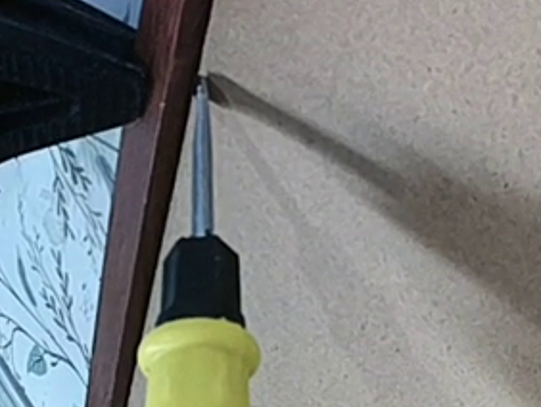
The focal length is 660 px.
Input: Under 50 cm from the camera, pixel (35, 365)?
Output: Yes.
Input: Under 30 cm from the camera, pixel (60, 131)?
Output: Yes.
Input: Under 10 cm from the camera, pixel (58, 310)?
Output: No.
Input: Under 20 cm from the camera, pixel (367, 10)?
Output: Yes.
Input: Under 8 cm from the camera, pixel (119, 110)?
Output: No.
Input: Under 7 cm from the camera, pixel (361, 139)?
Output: No.
